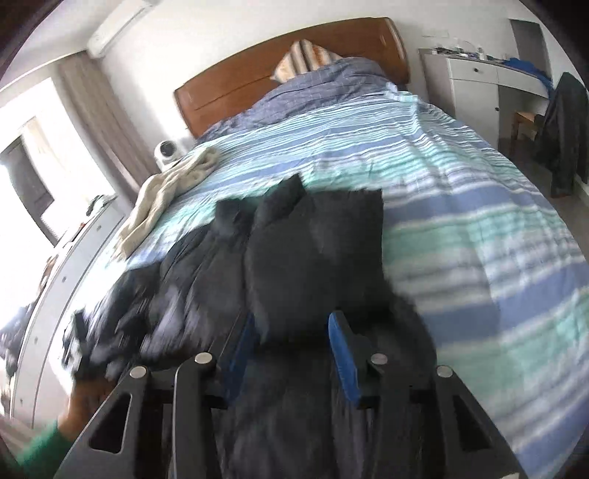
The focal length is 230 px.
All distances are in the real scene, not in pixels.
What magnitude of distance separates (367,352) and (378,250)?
21.6 centimetres

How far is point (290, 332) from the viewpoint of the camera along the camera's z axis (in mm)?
227

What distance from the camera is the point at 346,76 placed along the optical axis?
3.158ft

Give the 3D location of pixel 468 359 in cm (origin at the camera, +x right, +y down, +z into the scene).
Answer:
(19.5, 11.2, 17.1)

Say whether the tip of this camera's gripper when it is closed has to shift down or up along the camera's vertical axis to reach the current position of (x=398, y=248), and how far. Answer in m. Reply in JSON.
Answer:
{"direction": "up", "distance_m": 0.049}

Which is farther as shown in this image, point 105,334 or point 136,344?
point 105,334

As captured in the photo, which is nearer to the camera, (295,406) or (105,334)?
(295,406)

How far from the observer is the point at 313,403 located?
0.178 meters

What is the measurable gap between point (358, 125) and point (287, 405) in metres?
0.853

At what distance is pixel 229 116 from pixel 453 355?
6.178 feet

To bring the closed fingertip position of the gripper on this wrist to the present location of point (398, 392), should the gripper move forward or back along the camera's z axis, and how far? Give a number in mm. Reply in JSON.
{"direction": "back", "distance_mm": 74}

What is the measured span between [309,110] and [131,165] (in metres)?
1.857

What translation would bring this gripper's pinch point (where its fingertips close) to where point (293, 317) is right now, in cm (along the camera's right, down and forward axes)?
(0.2, 2.8, 10.5)

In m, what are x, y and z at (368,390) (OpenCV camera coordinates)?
(0.026, 0.044, 0.062)

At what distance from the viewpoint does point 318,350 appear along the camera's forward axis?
0.216 meters

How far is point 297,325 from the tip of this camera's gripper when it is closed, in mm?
106

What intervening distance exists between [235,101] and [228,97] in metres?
0.065

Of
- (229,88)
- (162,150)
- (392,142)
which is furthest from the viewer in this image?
(162,150)

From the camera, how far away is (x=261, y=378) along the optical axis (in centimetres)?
20.6

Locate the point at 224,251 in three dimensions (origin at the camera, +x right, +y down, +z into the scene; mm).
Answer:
(-123, -11, 411)

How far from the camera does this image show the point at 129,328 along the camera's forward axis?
0.312m

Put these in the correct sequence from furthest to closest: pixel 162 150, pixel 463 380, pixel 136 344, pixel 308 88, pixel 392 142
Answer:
1. pixel 162 150
2. pixel 308 88
3. pixel 392 142
4. pixel 136 344
5. pixel 463 380

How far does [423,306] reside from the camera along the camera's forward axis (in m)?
0.235

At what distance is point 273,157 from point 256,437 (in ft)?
2.520

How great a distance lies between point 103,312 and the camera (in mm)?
402

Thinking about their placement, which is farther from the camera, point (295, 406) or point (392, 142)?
point (392, 142)

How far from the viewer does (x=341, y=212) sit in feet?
1.156
